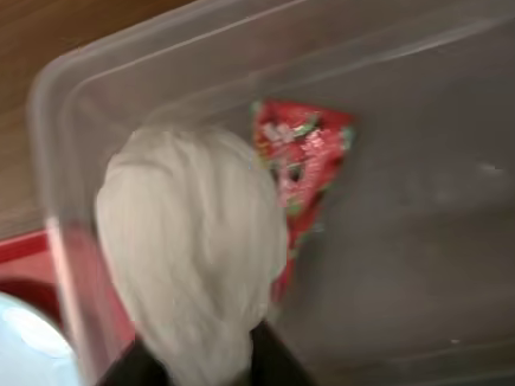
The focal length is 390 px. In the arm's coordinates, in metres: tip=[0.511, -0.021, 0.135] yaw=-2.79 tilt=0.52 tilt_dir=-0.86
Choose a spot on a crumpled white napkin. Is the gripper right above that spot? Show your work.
Crumpled white napkin: pixel (188, 252)
Spot straight below the gripper: (206, 333)
Offset right in the picture ~ -0.001 m
Offset up in the picture ~ 0.022 m
Picture right, in the arm's axes = (cos(yaw), sin(yaw)) = (cos(-2.79), sin(-2.79)) = (-0.939, -0.344)
Picture up, in the arm's axes = (-sin(yaw), cos(yaw)) = (0.344, -0.939)
Move = offset right * picture right + offset up * picture up = -0.001 * (-0.939, -0.344) + 0.022 * (0.344, -0.939) = (0.009, -0.020) m
Goal = tip + move = (0.511, -0.021) + (0.009, -0.020) = (0.520, -0.041) m
Distance to move = sqrt(0.009**2 + (-0.020)**2) = 0.022 m
Lined up (within 0.02 m)? 0.022 >= 0.02, so no
